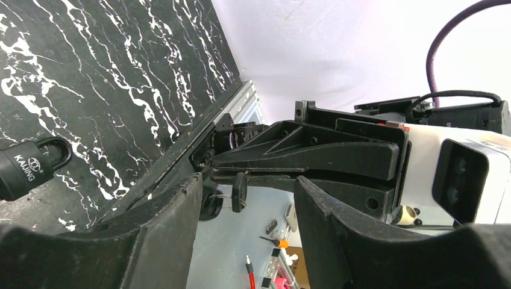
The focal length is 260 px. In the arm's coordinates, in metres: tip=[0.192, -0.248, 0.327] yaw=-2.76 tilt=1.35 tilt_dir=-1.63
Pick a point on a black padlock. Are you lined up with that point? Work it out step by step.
Black padlock: at (27, 171)
Where the gripper would land, going straight down: (17, 187)
Offset right in the image ≈ 0.007 m
Offset up in the image ≈ 0.019 m
Image right, in the arm's axes = (cos(yaw), sin(yaw)) = (cos(-2.76), sin(-2.76)) = (-0.928, -0.372)
Image up, in the arm's axes = (-sin(yaw), cos(yaw)) = (0.372, -0.928)
Move = offset right · image right + offset up · image up = 0.007 · (-0.928, -0.372) + 0.019 · (0.372, -0.928) = (0.001, -0.020) m
Goal = tip + move = (0.192, -0.248) + (0.001, -0.020) = (0.193, -0.268) m
Distance to move = √(0.001² + (-0.020)²) = 0.02002 m
Lined up (within 0.02 m)? 0.02002 ≥ 0.02, so no
